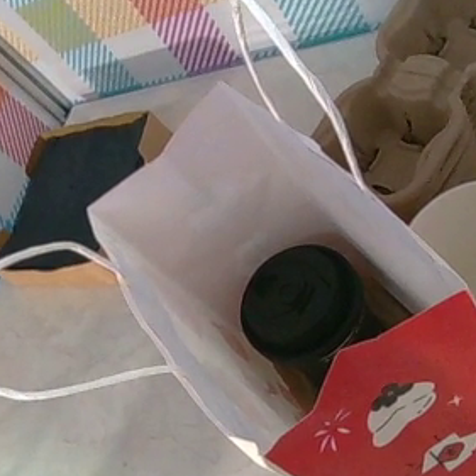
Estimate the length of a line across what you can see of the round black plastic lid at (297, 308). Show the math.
Physical size ≈ 8.5 cm
Opposite edges: (257, 349), (346, 260)
Size in pixels = sqrt((346 - 257)^2 + (349 - 260)^2) = 126 px
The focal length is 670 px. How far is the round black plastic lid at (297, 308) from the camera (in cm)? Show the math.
Distance from the camera = focal length * physical size / size in pixels = 670 * 8.5 / 126 = 45.2 cm
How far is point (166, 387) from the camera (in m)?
0.658
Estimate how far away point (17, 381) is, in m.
0.786
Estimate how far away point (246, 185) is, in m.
0.445
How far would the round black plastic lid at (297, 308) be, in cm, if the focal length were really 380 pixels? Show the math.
Distance from the camera = focal length * physical size / size in pixels = 380 * 8.5 / 126 = 25.6 cm
